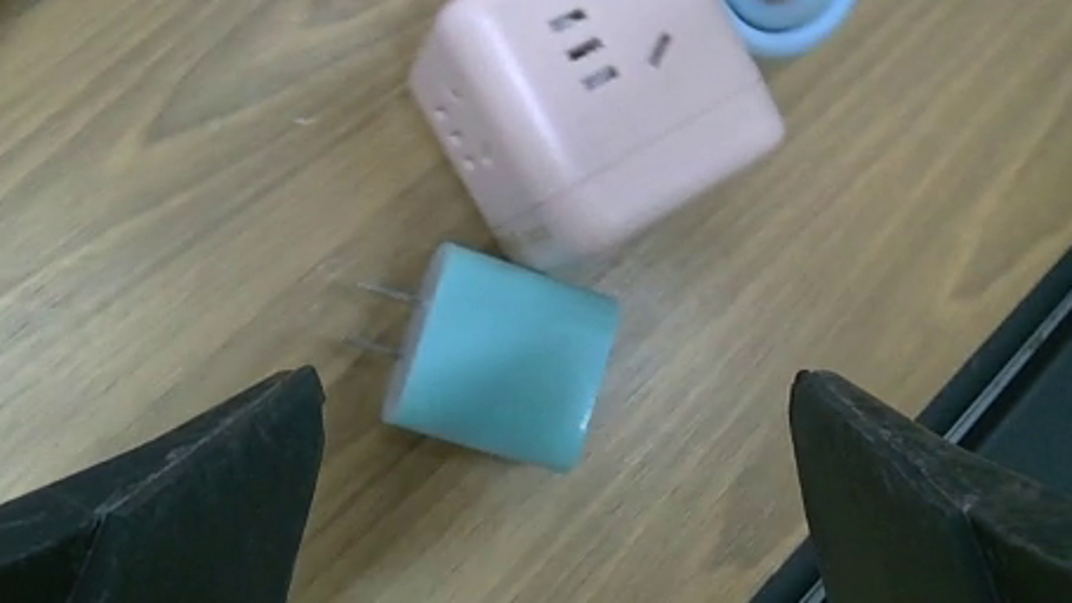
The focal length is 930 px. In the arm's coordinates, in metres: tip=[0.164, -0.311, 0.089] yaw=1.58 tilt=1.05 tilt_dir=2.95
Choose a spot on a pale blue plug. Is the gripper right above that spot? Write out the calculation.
Pale blue plug: pixel (500, 368)
Going straight down, the gripper lands at: (487, 390)
Offset right in the picture ≈ 0.003 m
Offset up in the picture ≈ 0.005 m
Picture right, in the arm's axes = (cos(yaw), sin(yaw)) = (cos(1.58), sin(1.58)) = (-0.009, 1.000)
Picture up, in the arm's axes = (-sin(yaw), cos(yaw)) = (-1.000, -0.009)
Move = offset right × picture right + offset up × picture up = 0.003 × (-0.009, 1.000) + 0.005 × (-1.000, -0.009) = (-0.005, 0.003) m
Target = tip + move = (0.164, -0.311) + (-0.005, 0.003) = (0.159, -0.308) m
Length of the move = √((-0.005)² + 0.003²) = 0.006 m
Lined up (within 0.02 m)? 0.006 < 0.02, so yes
